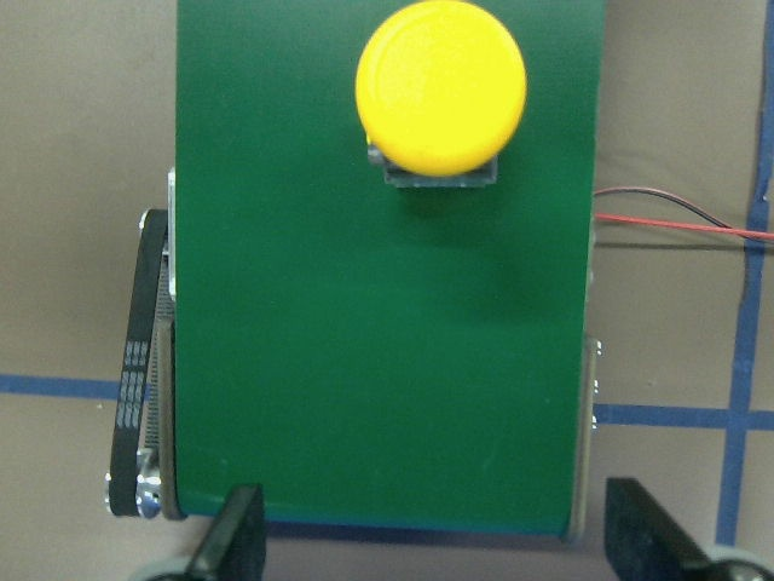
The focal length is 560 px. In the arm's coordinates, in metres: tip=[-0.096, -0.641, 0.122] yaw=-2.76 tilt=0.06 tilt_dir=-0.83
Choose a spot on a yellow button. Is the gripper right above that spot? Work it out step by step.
Yellow button: at (442, 78)
Going straight down, the gripper lands at: (424, 439)
Offset right in the image: about 0.005 m
Offset up in the image: about 0.111 m
Image right, in the arm's axes = (cos(yaw), sin(yaw)) = (cos(-2.76), sin(-2.76)) = (-0.928, -0.372)
Image up, in the arm's axes = (-sin(yaw), cos(yaw)) = (0.372, -0.928)
Move = offset right * image right + offset up * image up = 0.005 * (-0.928, -0.372) + 0.111 * (0.372, -0.928) = (0.037, -0.105) m
Goal = tip + move = (-0.096, -0.641) + (0.037, -0.105) = (-0.059, -0.746) m
Distance to move = sqrt(0.037^2 + (-0.105)^2) = 0.111 m
Lined up (within 0.02 m)? 0.111 >= 0.02, so no
